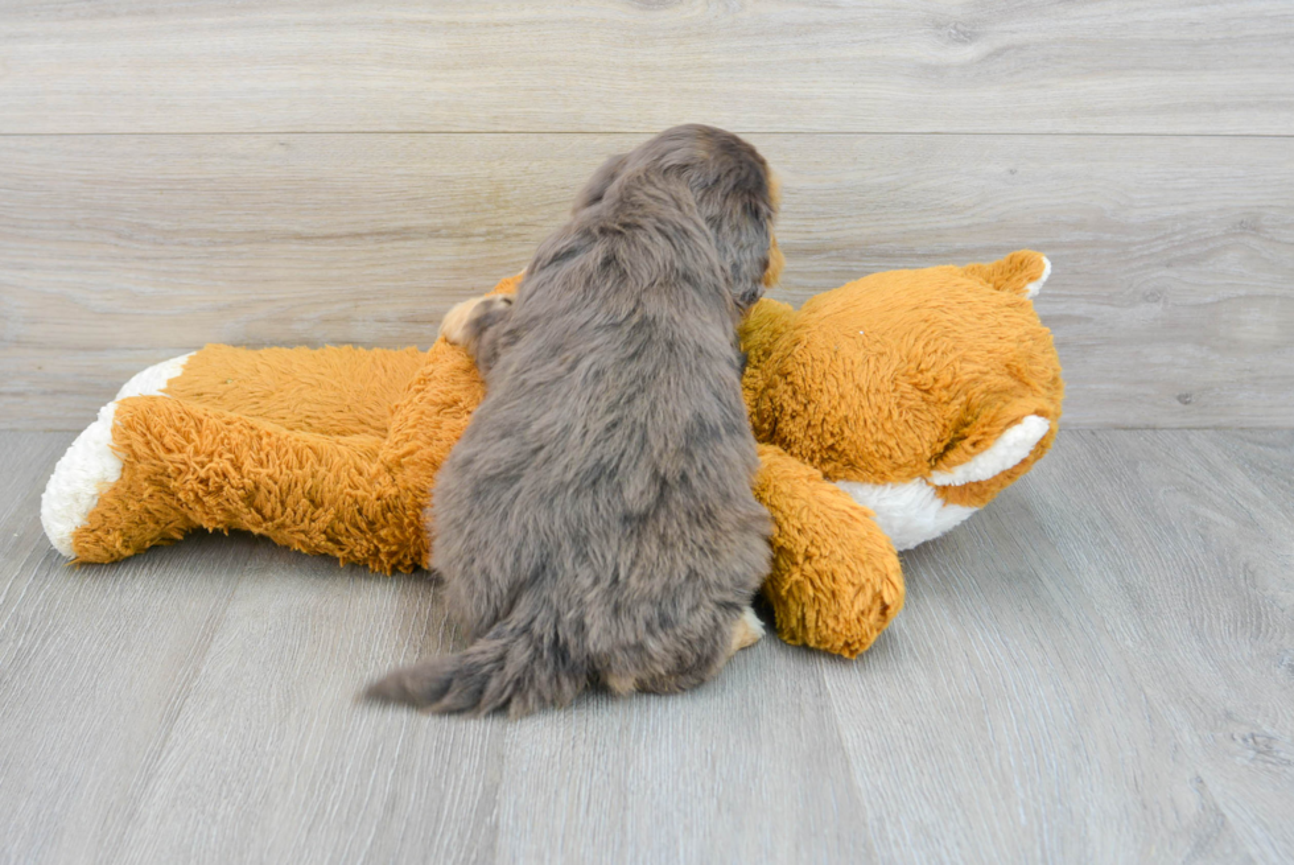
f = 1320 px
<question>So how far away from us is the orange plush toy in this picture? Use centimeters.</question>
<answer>Roughly 75.7 centimetres.</answer>
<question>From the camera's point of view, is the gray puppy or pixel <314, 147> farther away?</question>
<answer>That would be pixel <314, 147>.</answer>
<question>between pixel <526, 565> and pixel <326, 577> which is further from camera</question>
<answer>It would be pixel <326, 577>.</answer>
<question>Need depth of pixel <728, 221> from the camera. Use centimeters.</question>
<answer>I'd estimate 72.9 centimetres.</answer>
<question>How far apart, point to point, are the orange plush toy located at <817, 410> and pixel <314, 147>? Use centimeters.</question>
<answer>Looks like 38.7 centimetres.</answer>
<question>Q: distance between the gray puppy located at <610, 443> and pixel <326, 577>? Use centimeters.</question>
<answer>Roughly 23.3 centimetres.</answer>
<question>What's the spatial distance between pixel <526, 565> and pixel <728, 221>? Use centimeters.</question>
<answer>roughly 22.2 centimetres</answer>
